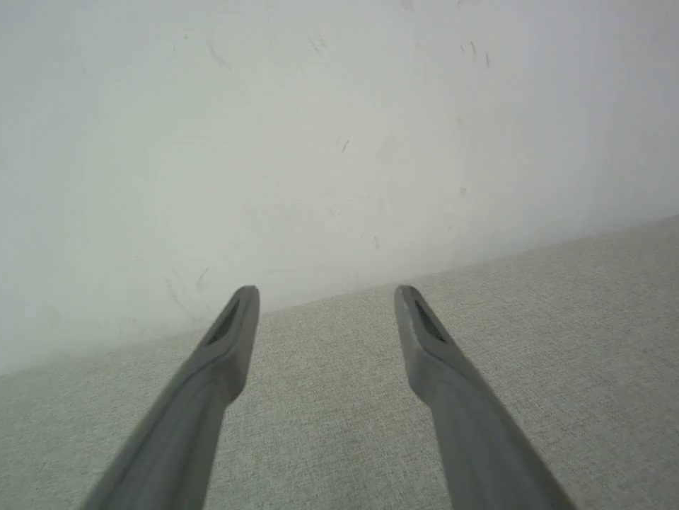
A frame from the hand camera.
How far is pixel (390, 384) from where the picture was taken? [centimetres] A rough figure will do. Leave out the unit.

22

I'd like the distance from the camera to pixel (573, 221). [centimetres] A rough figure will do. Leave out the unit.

54

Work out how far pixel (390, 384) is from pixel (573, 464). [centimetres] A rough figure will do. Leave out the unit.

10

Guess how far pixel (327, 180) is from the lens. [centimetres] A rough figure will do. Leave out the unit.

41

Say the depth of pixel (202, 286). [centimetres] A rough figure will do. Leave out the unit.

43

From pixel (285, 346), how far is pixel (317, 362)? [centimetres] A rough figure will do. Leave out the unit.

4

